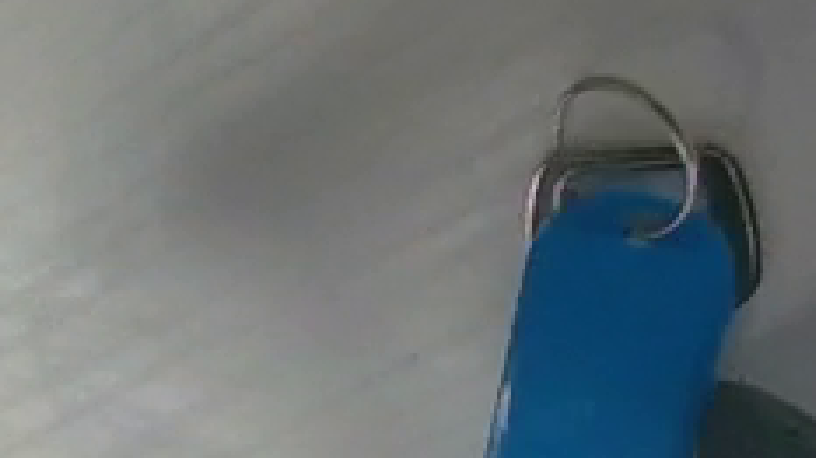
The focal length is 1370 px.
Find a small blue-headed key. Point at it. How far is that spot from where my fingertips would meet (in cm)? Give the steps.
Where the fingertips would meet: pixel (306, 421), depth ~ 14.9 cm
Small blue-headed key: pixel (632, 295), depth ~ 13.7 cm
Forward = object depth - fingertip depth = 13.7 - 14.9 = -1.2 cm
Right of the fingertips ~ 3.3 cm
Down from the fingertips ~ -1.4 cm
Distance = sqrt(forward**2 + right**2 + down**2) = sqrt((-1.2)**2 + 3.3**2 + (-1.4)**2) = 3.8 cm
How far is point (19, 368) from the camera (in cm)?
18.3
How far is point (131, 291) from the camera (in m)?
0.17
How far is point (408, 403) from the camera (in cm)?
16.5
